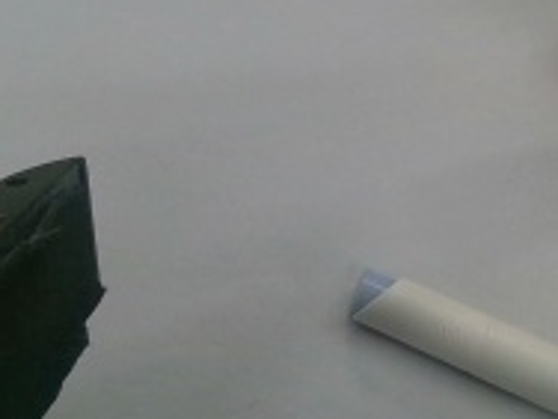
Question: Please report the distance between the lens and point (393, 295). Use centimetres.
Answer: 13.6

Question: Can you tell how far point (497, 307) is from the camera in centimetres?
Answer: 14.9

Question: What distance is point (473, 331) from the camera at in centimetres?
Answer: 13.5

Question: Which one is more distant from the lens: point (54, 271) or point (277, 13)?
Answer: point (277, 13)

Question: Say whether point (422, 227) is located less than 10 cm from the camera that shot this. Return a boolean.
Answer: false

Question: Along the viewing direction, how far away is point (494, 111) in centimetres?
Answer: 18.2

